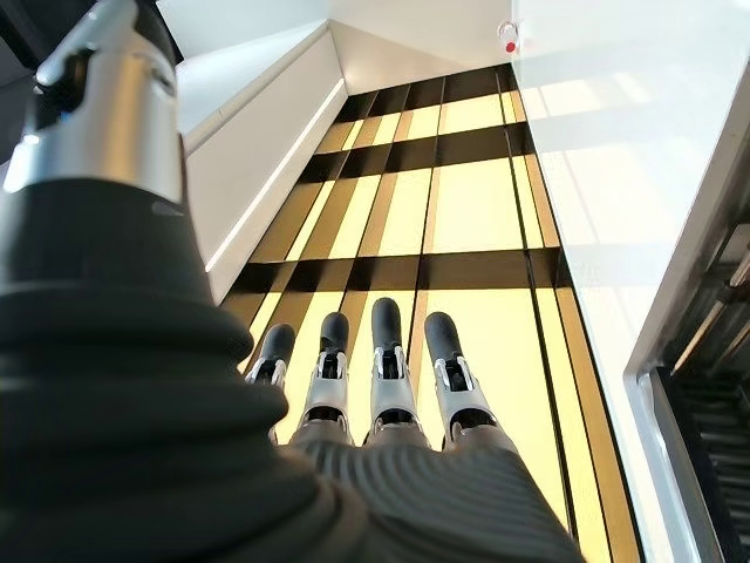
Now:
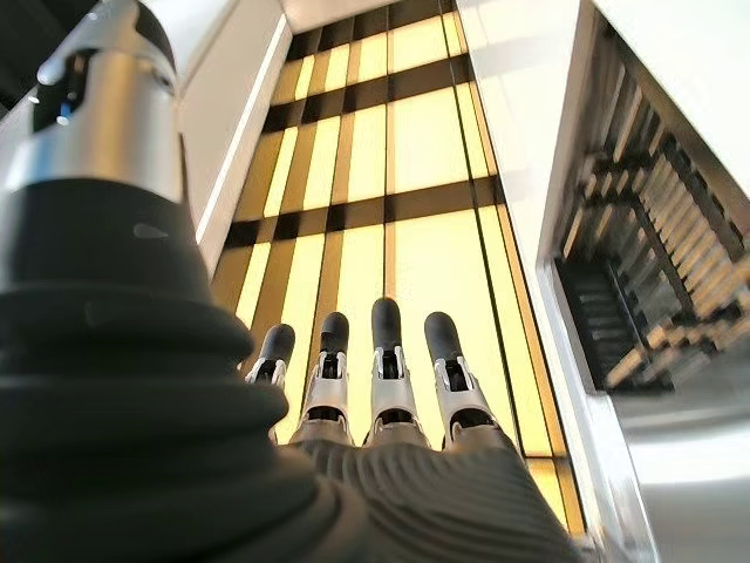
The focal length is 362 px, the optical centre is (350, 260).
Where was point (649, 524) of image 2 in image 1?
out of view
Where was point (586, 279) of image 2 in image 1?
[707, 407]
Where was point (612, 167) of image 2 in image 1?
out of view
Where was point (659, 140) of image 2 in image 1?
out of view
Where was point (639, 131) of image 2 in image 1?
out of view
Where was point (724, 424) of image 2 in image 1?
out of view
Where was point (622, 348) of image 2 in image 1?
out of view
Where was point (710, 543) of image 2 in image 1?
out of view
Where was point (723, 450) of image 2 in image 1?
out of view
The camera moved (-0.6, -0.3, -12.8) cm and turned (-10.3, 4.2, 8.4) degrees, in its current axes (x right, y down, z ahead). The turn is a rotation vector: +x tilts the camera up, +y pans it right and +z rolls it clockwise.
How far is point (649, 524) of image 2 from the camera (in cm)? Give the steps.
In image 1: out of view, so can't triangulate
Depth by eye ≈ 40.9 cm
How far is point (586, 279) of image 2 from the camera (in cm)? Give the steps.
In image 1: (707, 407)
Lens distortion: too large to triangulate
Depth by eye ≈ 52.9 cm
